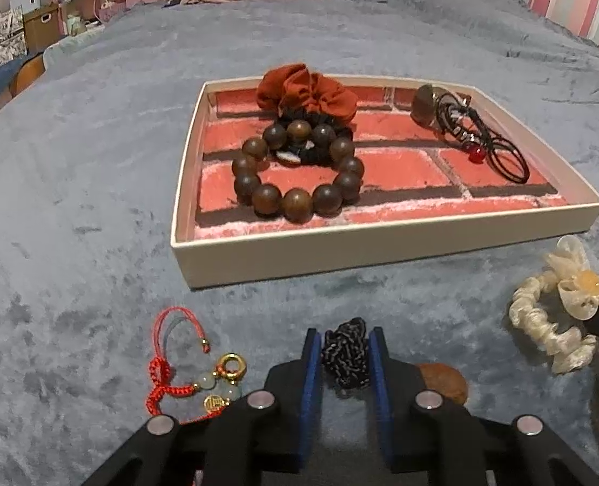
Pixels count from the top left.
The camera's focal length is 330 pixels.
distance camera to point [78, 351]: 5.8 inches
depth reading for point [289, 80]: 10.7 inches
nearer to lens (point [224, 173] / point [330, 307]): Point [330, 307]
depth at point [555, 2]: 34.7 inches
